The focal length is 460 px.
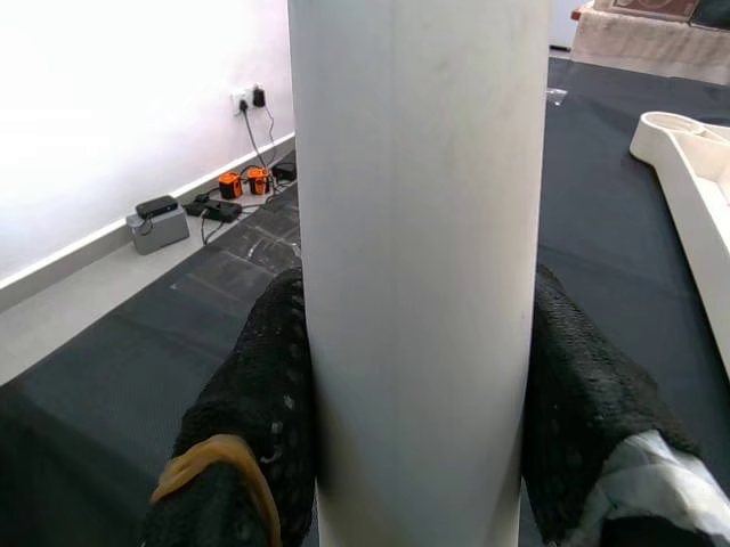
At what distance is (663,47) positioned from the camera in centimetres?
102.9

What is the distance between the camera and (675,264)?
322 millimetres

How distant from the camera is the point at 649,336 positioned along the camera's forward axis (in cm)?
26.4

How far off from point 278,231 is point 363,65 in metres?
0.28

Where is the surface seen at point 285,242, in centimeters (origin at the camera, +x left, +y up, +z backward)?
(5.6, 1.7, -32.1)

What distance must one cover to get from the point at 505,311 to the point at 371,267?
0.061 ft

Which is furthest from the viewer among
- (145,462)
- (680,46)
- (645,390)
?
(680,46)

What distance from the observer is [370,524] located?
0.223ft

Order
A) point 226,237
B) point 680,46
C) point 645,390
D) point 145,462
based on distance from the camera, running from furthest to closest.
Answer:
point 680,46
point 226,237
point 145,462
point 645,390

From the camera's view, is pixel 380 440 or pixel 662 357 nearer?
pixel 380 440

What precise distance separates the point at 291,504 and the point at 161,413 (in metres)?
0.18

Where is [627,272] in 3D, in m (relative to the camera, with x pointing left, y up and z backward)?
(-0.177, -0.005, -0.312)

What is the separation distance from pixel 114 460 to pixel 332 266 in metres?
0.19

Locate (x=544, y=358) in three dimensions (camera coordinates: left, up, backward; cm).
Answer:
(-2.5, -1.3, -6.4)

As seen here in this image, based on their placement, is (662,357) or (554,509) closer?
(554,509)

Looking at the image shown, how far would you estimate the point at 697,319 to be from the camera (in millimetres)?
278

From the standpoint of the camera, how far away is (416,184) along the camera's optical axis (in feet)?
0.18

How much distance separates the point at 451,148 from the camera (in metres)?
0.05

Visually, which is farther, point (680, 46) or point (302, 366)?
point (680, 46)

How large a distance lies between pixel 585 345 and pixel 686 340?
0.26 m

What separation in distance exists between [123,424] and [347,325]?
189 millimetres

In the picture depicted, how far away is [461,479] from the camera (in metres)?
0.06

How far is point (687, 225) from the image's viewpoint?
349 mm
